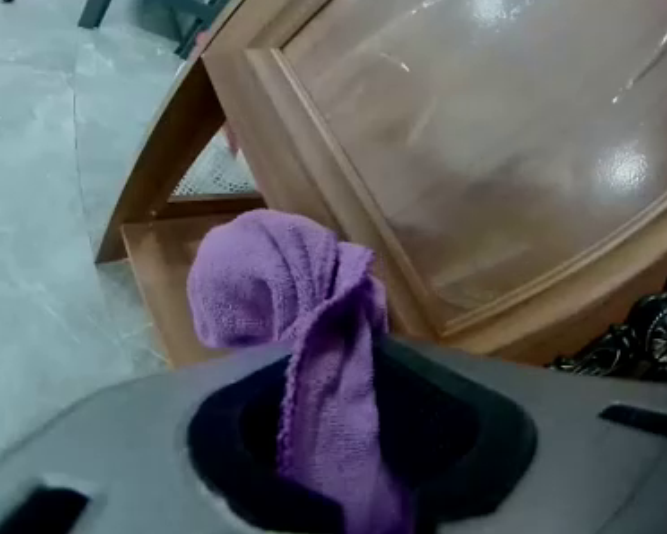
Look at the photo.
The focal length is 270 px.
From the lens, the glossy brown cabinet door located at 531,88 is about 77 mm away.
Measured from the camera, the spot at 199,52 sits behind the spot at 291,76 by 22 mm.
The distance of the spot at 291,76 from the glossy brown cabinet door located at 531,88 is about 119 mm.
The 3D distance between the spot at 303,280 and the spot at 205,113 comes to 198 mm.
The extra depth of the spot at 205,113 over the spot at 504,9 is 135 mm.
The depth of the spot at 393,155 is 113 mm.
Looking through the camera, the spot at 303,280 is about 104 mm away.
